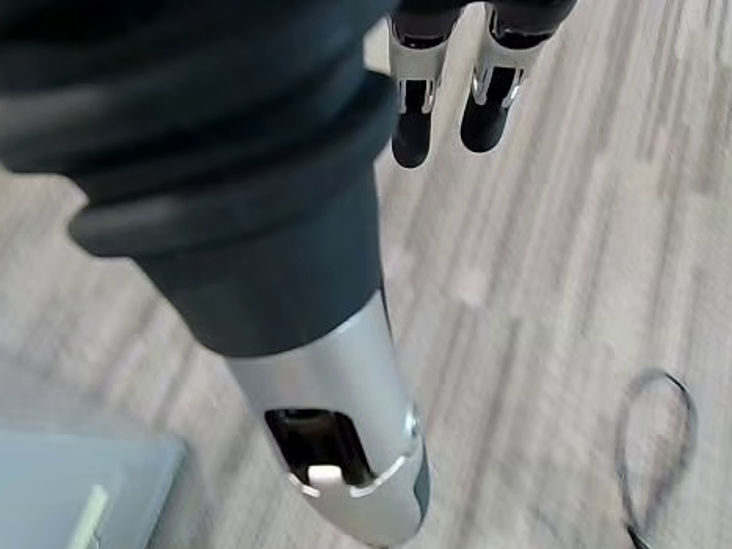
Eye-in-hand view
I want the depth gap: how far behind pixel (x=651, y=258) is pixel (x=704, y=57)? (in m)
0.104 m.

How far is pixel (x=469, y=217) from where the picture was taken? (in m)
0.689 m.

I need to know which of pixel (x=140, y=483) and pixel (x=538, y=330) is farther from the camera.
Pixel (x=538, y=330).

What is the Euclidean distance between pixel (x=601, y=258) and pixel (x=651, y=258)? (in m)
0.060 m.

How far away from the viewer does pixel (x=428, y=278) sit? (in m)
0.663 m.

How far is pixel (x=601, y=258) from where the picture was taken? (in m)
0.642 m.

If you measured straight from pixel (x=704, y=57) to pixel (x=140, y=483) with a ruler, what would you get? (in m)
0.937 m.

